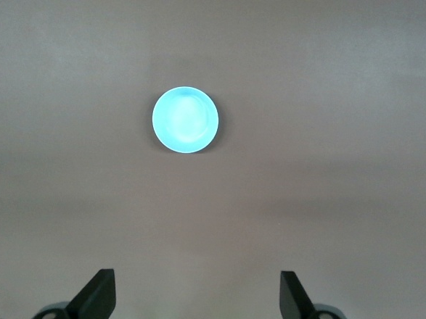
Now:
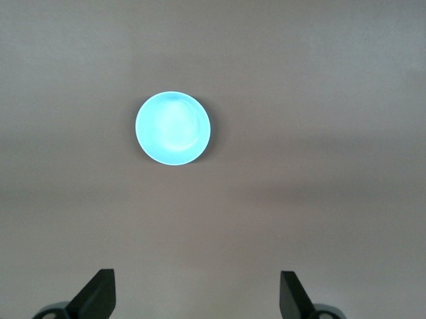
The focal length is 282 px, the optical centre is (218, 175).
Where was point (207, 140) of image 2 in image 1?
[214, 131]
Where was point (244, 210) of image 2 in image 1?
[247, 198]
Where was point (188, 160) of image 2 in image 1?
[197, 149]
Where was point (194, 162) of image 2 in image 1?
[202, 151]
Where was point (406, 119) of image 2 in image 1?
[393, 117]
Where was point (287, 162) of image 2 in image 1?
[287, 154]
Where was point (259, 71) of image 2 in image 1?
[262, 71]
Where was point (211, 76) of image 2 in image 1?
[220, 75]
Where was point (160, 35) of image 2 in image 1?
[175, 39]
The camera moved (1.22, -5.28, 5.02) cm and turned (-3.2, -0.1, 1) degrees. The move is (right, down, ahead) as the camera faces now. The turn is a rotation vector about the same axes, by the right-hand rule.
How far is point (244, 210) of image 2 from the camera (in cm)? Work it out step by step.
In image 1: (247, 198)
Lens distortion: small
Corrected for the turn = (247, 198) rotated by (3.2, 0.1, -1) degrees = (248, 182)
Parallax in y = 182 - 210 = -28 px
Pixels from centre = 182 - 175 = 7 px
Depth = (focal length * move down - pixels from centre * move ahead) / parallax = (282 * (-5.28) - 7 * 5.02) / (-28) = (-1488.96 - 35.14) / (-28) = -1524.1 / (-28) = 54.4 cm
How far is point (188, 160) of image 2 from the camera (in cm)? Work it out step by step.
In image 1: (197, 149)
Lens distortion: small
Corrected for the turn = (197, 149) rotated by (3.2, 0.1, -1) degrees = (197, 133)
Parallax in y = 133 - 160 = -27 px
Pixels from centre = 133 - 175 = -42 px
Depth = (focal length * move down - pixels from centre * move ahead) / parallax = (282 * (-5.28) - (-42) * 5.02) / (-27) = (-1488.96 - (-210.84)) / (-27) = -1278.12 / (-27) = 47.3 cm
